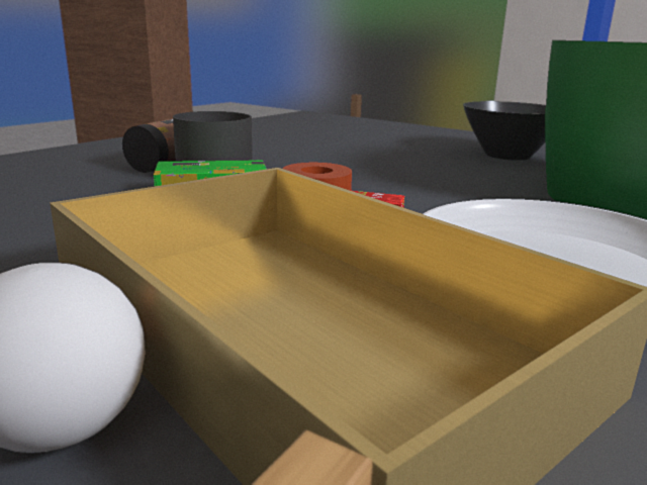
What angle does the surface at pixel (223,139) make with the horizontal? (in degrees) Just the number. 90
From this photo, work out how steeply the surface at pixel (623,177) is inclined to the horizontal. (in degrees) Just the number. 80
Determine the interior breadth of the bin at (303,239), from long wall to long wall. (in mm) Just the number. 150
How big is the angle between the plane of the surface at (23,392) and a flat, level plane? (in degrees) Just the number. 77
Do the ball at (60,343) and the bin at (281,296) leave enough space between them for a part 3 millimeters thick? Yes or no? Yes
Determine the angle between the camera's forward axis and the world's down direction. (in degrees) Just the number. 69
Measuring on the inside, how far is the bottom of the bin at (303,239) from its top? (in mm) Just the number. 48
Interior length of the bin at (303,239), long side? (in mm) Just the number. 254
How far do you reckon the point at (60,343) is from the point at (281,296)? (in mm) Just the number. 153
